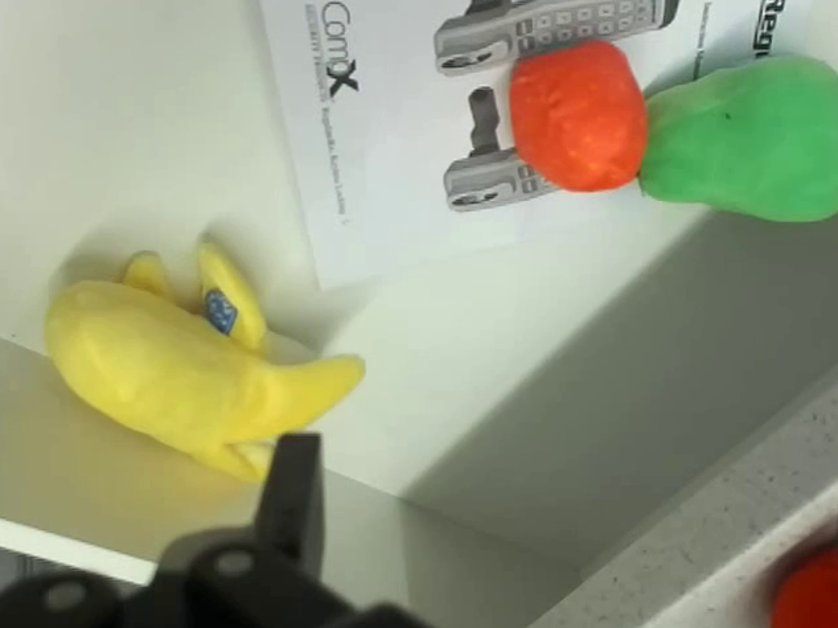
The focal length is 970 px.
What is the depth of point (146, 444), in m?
0.402
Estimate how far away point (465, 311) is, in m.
0.450
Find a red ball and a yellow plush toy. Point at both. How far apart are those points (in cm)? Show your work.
Red ball: pixel (578, 102), depth: about 34.3 cm
Yellow plush toy: pixel (167, 366), depth: about 36.3 cm
Gap in the image plane: about 17.7 cm
Depth gap = 36.3 - 34.3 = 2.0 cm
Straight-line distance = sqrt(gap in the image plane^2 + depth gap^2) = sqrt(17.7^2 + 2.0^2) = 17.8 cm
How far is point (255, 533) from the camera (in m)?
0.126
